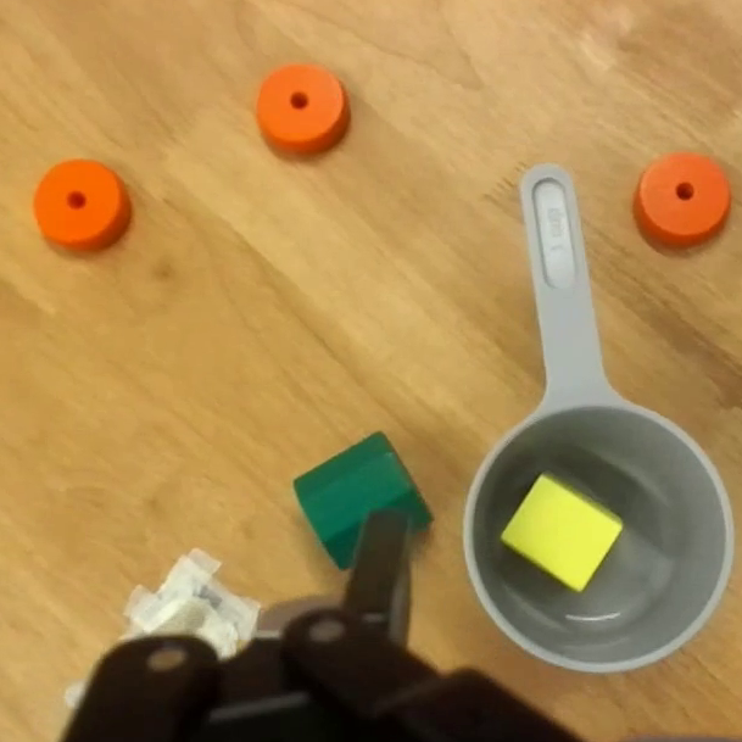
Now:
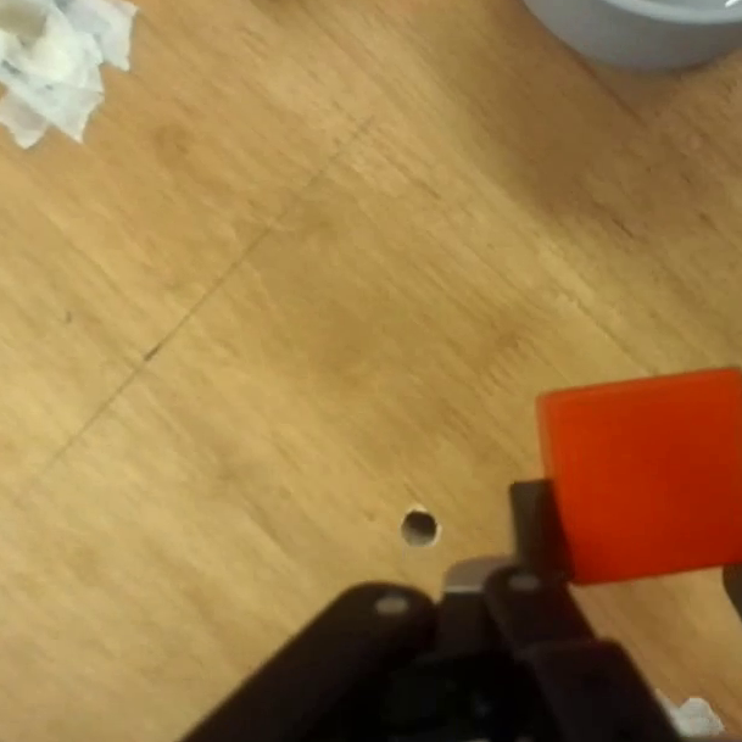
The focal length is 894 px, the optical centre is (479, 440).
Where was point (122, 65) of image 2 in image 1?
[248, 641]
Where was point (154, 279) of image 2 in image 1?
out of view
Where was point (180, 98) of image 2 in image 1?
hidden
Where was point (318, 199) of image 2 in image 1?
hidden
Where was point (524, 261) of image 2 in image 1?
out of view
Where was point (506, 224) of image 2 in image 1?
hidden
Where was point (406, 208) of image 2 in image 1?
hidden
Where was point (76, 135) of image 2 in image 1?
hidden
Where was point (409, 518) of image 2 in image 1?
out of view
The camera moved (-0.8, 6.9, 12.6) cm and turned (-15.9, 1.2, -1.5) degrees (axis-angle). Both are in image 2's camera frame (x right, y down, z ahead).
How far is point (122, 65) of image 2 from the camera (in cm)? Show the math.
In image 1: (248, 641)
Lens distortion: small
Corrected for the turn = (248, 641) rotated by (15.9, -1.2, 1.5) degrees = (231, 384)
Disparity in y = 384 - 65 = 319 px
Pixels from centre = 384 - 440 = -56 px
Depth = (focal length * move down - pixels from centre * move ahead) / disparity = (894 * 6.9 - (-56) * 12.6) / 319 = (6168.6 - (-705.6)) / 319 = 6874.2 / 319 = 21.5 cm
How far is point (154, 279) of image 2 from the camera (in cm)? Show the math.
In image 1: out of view, so can't triangulate
Estimated depth: about 22.3 cm
